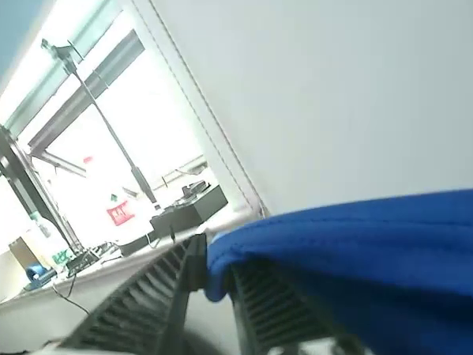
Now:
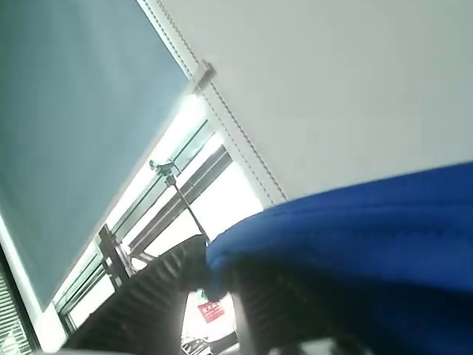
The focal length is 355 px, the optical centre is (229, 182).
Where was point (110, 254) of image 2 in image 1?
[5, 154]
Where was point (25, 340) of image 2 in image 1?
out of view
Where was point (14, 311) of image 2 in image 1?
out of view
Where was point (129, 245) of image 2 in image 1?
[29, 144]
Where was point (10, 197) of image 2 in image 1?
out of view
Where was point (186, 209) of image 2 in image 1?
[92, 105]
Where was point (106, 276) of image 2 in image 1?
[3, 178]
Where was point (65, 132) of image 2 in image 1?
out of view
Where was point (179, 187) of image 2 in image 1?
[83, 78]
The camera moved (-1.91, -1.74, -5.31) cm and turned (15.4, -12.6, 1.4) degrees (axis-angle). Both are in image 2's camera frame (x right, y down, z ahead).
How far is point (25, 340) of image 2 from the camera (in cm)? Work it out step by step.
Same point in image 1: out of view, so can't triangulate
Depth ≈ 189.5 cm
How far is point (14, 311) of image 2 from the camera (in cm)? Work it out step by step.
Same point in image 1: out of view, so can't triangulate
Depth ≈ 192.2 cm
